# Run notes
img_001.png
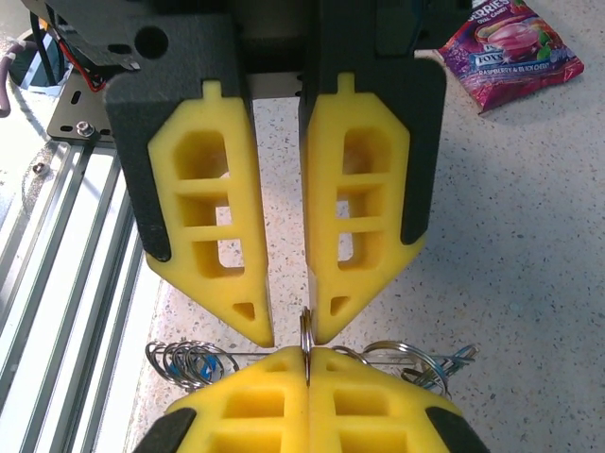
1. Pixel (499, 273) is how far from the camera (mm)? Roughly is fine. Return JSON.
{"answer_mm": 304}
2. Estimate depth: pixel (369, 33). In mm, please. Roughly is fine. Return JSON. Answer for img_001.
{"answer_mm": 70}
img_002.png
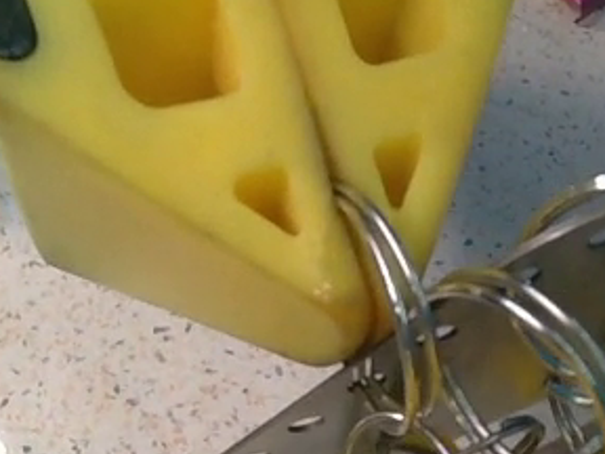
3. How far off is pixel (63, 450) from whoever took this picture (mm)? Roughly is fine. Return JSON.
{"answer_mm": 284}
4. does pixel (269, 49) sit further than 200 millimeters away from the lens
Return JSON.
{"answer": false}
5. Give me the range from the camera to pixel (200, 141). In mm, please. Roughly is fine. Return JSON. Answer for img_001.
{"answer_mm": 77}
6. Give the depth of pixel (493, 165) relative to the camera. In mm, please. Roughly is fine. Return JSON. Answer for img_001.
{"answer_mm": 345}
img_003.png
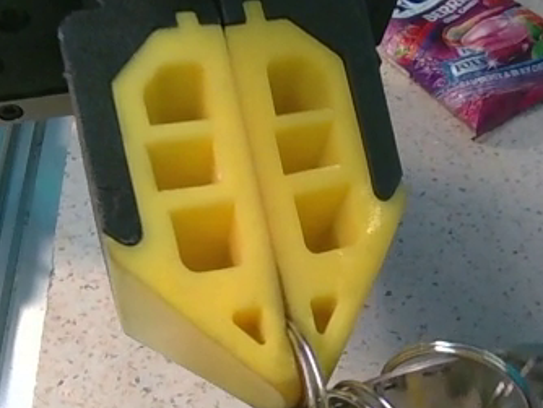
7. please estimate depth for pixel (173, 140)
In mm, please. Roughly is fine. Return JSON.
{"answer_mm": 102}
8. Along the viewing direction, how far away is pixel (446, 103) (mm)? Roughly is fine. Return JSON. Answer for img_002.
{"answer_mm": 77}
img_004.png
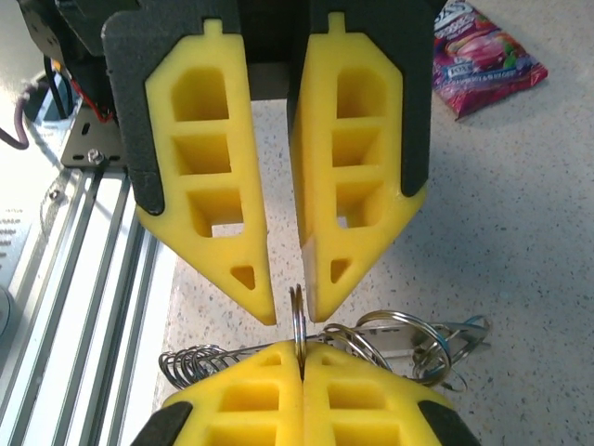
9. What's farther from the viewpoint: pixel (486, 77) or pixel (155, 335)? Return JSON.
{"answer": "pixel (486, 77)"}
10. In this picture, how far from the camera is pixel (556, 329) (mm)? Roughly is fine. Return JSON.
{"answer_mm": 295}
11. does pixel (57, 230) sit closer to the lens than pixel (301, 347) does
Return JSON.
{"answer": false}
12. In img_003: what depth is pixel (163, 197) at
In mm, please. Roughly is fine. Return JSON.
{"answer_mm": 99}
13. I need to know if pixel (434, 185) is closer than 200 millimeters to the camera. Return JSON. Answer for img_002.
{"answer": true}
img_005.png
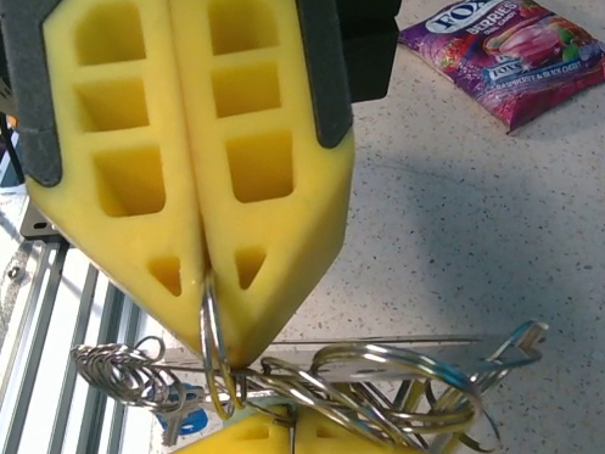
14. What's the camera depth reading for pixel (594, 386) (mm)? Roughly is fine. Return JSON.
{"answer_mm": 286}
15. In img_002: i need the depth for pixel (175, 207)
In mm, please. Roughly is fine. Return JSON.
{"answer_mm": 68}
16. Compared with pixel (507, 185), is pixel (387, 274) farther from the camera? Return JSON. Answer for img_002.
{"answer": false}
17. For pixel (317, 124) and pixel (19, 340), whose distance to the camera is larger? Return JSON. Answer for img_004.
{"answer": "pixel (19, 340)"}
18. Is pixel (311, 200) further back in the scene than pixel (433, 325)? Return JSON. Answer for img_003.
{"answer": false}
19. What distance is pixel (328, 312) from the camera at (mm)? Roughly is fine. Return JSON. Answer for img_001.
{"answer_mm": 90}
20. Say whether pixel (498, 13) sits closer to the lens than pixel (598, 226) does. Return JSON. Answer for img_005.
{"answer": false}
